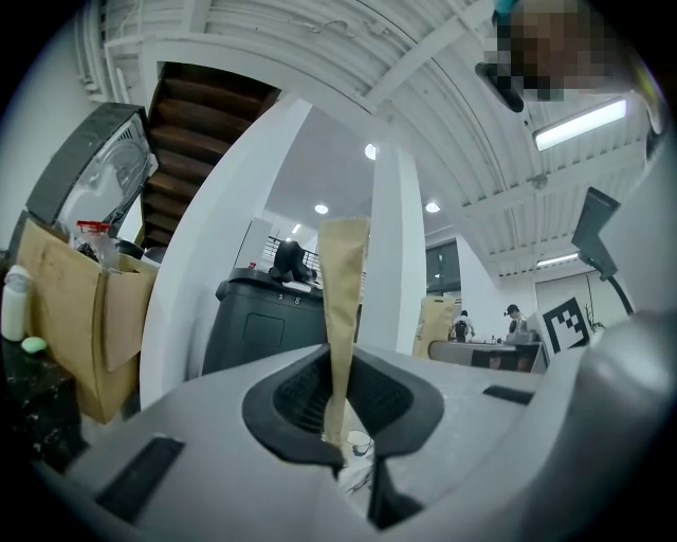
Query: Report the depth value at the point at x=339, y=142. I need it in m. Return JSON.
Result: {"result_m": 3.73}
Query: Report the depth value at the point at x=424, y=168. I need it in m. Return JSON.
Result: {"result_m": 1.31}
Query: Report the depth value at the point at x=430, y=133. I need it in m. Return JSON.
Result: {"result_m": 1.14}
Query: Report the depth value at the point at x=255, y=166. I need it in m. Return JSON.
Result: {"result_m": 0.82}
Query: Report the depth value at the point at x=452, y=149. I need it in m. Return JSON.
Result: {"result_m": 1.22}
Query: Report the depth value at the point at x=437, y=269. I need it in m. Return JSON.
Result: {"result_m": 5.93}
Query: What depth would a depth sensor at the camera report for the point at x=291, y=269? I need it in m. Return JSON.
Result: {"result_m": 0.76}
